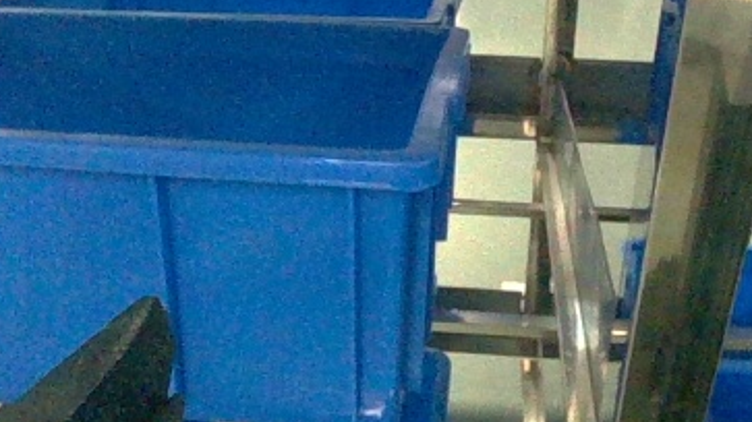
tool tip to the blue crate at x=102, y=183 - 36.5 cm.
